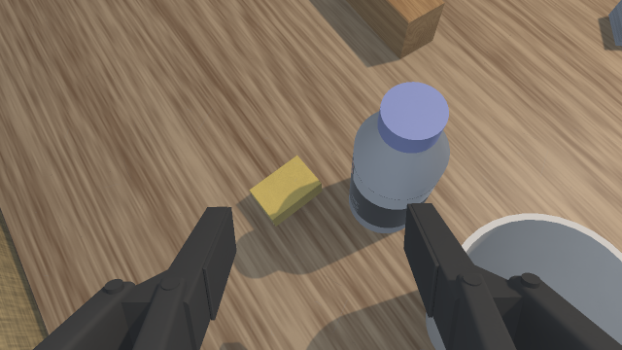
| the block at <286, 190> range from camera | 276 mm |
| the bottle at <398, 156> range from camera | 187 mm |
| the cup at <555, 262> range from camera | 200 mm |
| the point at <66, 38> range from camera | 365 mm |
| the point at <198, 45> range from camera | 353 mm |
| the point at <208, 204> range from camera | 294 mm |
